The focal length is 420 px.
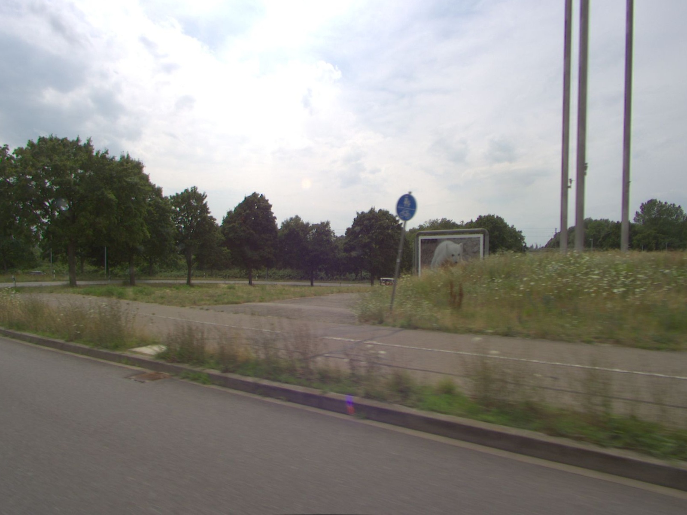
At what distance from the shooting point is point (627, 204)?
19.9 meters

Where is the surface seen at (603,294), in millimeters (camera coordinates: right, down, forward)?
(6416, 880, 10747)

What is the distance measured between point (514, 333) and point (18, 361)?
8406 mm

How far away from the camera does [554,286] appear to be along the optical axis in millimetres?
11700

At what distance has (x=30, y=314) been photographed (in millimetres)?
9711

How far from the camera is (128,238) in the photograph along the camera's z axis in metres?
40.0

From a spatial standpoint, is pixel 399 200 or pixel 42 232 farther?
pixel 42 232

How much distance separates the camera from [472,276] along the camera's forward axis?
1410cm

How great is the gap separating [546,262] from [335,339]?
9.21m

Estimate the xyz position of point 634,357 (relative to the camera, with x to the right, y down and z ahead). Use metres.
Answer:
(4.10, 1.36, 6.15)

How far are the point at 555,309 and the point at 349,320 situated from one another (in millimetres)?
4431

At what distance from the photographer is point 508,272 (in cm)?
1450

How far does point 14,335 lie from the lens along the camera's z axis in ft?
29.6

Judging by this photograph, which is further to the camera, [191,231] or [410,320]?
[191,231]

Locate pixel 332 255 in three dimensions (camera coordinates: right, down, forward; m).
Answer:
(-1.82, -0.25, 66.67)

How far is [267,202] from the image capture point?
214ft

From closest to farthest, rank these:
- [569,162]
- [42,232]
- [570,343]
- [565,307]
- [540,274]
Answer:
[570,343], [565,307], [540,274], [569,162], [42,232]

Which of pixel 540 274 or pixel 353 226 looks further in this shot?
pixel 353 226

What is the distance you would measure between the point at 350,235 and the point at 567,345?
63.9 m

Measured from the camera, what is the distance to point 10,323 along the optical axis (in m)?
9.73

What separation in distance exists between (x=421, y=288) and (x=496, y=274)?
264 cm

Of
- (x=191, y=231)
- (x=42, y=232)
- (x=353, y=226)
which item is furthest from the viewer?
(x=353, y=226)

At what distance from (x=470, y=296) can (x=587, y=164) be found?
755 centimetres
